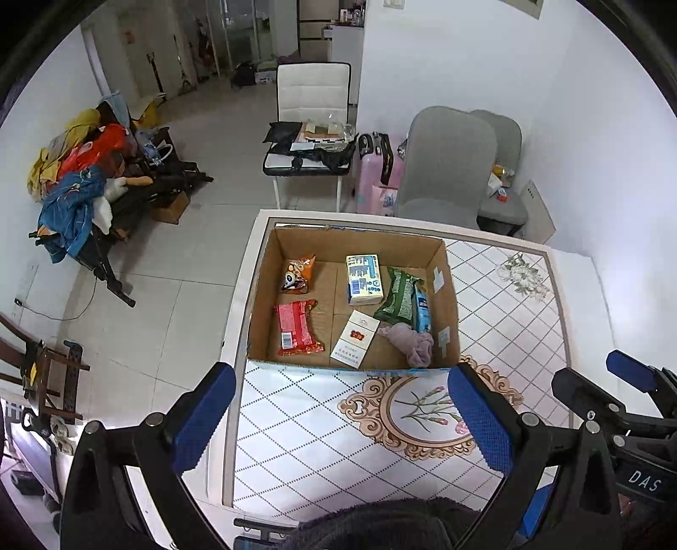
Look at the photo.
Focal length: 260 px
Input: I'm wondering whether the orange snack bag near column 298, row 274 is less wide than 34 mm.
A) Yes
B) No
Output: B
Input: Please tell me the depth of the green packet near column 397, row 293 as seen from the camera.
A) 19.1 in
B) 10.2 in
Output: A
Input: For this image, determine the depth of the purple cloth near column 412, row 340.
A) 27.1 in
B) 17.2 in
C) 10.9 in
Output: B
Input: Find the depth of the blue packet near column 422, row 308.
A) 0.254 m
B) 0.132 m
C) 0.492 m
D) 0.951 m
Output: C
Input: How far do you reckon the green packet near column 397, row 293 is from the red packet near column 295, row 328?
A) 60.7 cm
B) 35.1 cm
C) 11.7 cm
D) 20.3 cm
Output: D
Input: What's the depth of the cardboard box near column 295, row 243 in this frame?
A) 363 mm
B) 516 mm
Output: B
